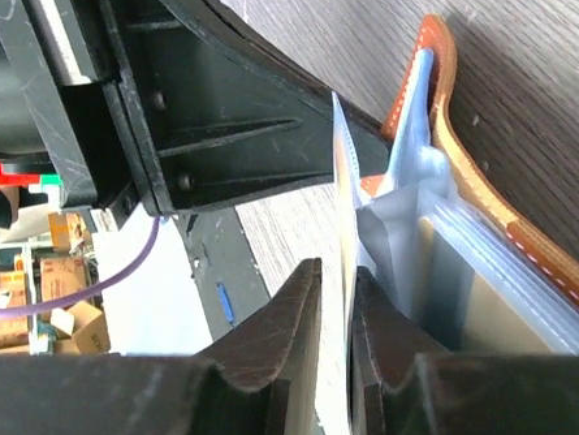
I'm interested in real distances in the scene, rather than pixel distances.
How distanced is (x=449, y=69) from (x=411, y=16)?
0.037 metres

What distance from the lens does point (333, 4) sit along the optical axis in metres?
0.222

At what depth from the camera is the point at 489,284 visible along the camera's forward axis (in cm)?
13.1

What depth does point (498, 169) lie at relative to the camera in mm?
147

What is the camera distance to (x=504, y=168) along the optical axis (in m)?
0.145

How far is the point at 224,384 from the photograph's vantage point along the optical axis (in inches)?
1.69

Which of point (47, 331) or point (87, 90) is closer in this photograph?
point (87, 90)

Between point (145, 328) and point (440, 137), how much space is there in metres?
0.526

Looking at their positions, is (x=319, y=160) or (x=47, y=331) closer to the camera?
(x=319, y=160)

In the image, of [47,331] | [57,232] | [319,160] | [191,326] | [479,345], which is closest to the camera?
[479,345]

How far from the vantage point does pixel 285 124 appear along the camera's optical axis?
17.1cm

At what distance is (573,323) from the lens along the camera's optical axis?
0.113 metres

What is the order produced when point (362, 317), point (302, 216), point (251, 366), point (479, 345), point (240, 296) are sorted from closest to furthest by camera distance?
point (251, 366)
point (362, 317)
point (479, 345)
point (302, 216)
point (240, 296)

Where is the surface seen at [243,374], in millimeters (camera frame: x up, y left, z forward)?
(-21, 6, 71)

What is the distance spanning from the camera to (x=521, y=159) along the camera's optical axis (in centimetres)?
14.0

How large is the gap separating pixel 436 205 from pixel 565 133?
3.9 centimetres

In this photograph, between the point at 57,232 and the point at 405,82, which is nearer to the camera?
the point at 405,82

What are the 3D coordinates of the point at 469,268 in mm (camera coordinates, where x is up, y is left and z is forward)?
(-14, -49, 135)

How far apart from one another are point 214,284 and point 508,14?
0.937 ft

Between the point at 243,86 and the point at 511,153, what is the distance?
0.086 m

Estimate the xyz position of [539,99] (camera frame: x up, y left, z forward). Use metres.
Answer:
(0.032, -0.069, 0.133)

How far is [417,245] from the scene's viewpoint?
0.152 m

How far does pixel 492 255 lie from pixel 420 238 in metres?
0.025
